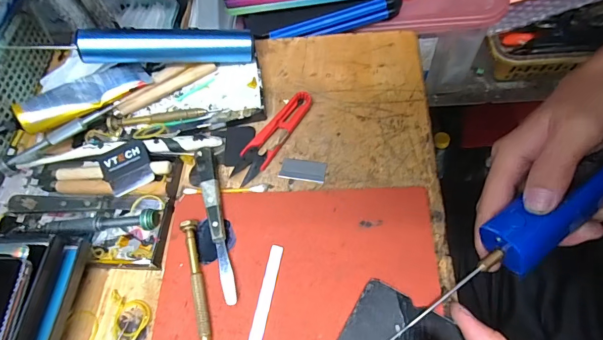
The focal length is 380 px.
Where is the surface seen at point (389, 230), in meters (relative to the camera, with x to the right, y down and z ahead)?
(0.067, 0.046, 0.288)

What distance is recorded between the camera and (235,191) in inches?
12.54

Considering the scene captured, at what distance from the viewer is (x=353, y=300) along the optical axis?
26.6 centimetres

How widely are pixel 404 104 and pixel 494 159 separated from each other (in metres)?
0.095

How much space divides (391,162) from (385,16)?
0.185 meters

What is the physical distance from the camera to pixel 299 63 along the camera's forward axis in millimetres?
378

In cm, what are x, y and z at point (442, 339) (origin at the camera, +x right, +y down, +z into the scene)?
(9.1, 11.0, 24.6)

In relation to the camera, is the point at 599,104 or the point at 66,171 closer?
the point at 599,104

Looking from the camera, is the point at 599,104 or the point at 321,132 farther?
the point at 321,132

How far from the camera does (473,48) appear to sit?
0.469 m

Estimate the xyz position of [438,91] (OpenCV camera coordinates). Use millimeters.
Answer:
(197, -112, 544)

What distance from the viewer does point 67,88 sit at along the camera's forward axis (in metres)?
0.349

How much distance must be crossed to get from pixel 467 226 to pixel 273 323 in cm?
28.9

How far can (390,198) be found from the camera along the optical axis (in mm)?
298

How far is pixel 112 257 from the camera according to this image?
0.299 m

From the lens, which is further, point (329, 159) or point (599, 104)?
point (329, 159)

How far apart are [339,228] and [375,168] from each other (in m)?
0.062

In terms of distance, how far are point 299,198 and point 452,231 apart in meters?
0.237

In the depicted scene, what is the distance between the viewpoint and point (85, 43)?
0.330m

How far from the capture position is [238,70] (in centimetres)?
38.0

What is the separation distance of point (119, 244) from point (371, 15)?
330mm

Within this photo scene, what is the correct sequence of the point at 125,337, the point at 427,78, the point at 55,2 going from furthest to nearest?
1. the point at 427,78
2. the point at 55,2
3. the point at 125,337

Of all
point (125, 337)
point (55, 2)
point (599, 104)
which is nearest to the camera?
point (599, 104)
